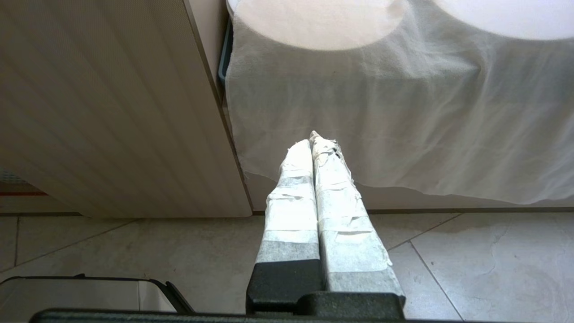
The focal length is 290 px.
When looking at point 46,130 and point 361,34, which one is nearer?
point 361,34

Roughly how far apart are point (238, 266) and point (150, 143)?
36.8 cm

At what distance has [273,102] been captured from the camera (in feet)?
1.231

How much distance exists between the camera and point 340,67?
338 millimetres

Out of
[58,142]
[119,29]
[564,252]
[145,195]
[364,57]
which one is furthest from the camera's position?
[564,252]

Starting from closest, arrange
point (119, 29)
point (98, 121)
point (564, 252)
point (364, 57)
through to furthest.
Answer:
1. point (119, 29)
2. point (364, 57)
3. point (98, 121)
4. point (564, 252)

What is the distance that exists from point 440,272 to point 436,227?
10.9cm

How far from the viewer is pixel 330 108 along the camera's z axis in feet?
1.251

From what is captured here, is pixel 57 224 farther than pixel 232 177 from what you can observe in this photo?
Yes

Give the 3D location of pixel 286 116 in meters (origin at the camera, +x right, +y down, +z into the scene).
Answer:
(0.000, -0.064, 0.392)

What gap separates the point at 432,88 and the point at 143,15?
33.0 cm

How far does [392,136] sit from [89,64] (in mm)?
392

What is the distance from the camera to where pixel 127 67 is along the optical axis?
12.22 inches

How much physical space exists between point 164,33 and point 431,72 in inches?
12.02

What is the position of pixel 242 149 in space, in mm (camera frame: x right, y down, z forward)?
(-71, -22, 455)

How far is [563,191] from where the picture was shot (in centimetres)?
55.4

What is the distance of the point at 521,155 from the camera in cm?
45.4

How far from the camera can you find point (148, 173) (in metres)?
0.510

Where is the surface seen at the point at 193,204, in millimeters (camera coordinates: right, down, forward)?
(-204, 89, 625)

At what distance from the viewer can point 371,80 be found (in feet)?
1.135

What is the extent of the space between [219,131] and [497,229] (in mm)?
703

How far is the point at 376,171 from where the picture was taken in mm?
494

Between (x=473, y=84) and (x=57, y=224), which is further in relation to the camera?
(x=57, y=224)
